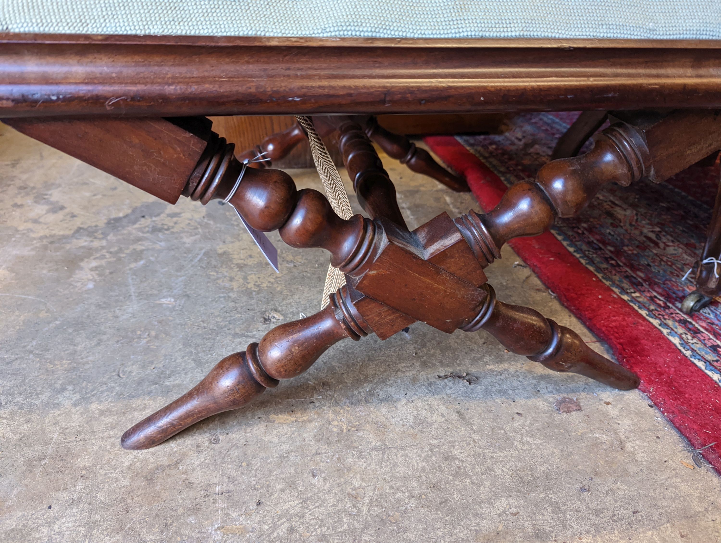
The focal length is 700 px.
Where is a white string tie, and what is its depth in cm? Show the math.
Location: (242, 174)
Edge pixels: (223, 202), (266, 151)
Size in the image = sqrt((266 - 223)**2 + (202 - 151)**2) = 67 px
Actual size ~ 4.8 cm
Depth = focal length * actual size / size in the image = 700 * 4.8 / 67 = 50.1 cm
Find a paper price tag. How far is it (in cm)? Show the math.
Location: (262, 242)
Edge pixels: (232, 204), (280, 272)
Size in the image = sqrt((280 - 232)**2 + (272 - 204)**2) = 83 px
Actual size ~ 6.6 cm
Depth = focal length * actual size / size in the image = 700 * 6.6 / 83 = 55.7 cm
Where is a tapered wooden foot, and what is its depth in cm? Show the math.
Location: (252, 371)
Edge pixels: (125, 446), (356, 312)
Size in the image = sqrt((356 - 125)**2 + (446 - 312)**2) = 267 px
Actual size ~ 21.0 cm
Depth = focal length * actual size / size in the image = 700 * 21.0 / 267 = 55.1 cm
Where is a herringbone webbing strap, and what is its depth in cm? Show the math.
Location: (332, 194)
Edge pixels: (310, 117), (327, 303)
Size in the image = sqrt((327 - 310)**2 + (303 - 117)**2) = 187 px
Actual size ~ 18.0 cm
Depth = focal length * actual size / size in the image = 700 * 18.0 / 187 = 67.4 cm
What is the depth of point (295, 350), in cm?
54.3
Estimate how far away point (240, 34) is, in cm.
40.7
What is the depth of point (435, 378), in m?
0.640
